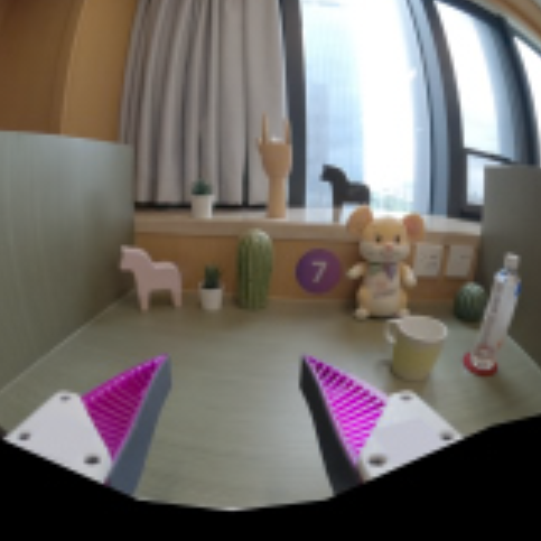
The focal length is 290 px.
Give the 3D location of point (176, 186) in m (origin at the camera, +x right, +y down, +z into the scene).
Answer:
(-0.318, -0.286, 0.940)

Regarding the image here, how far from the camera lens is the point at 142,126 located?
0.878 metres

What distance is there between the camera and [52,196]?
0.405 m

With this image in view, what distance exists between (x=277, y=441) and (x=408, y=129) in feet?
4.679

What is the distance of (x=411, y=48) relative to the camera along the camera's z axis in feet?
3.495

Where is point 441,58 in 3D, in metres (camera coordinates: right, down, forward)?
(0.889, -0.973, 0.935)

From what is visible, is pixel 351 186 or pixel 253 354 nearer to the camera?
pixel 253 354

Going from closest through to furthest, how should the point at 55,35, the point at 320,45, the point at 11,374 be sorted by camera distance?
1. the point at 11,374
2. the point at 55,35
3. the point at 320,45

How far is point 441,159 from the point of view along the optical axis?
1.148m

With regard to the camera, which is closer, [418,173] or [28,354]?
[28,354]

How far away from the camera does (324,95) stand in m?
1.165

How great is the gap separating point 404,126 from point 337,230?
92.6 centimetres

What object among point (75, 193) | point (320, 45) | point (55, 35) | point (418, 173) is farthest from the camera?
point (418, 173)

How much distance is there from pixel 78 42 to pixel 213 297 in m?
0.956

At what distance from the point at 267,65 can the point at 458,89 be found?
0.965m

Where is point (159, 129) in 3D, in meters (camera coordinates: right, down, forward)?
(-0.385, -0.500, 0.906)

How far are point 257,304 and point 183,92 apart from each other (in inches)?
30.92

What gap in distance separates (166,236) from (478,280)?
2.960 ft

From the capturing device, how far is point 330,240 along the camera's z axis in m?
0.714

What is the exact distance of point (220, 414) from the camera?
367 mm

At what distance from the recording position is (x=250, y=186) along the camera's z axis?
98.3 centimetres

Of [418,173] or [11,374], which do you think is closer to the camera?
[11,374]

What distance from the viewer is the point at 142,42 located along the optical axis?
0.852m
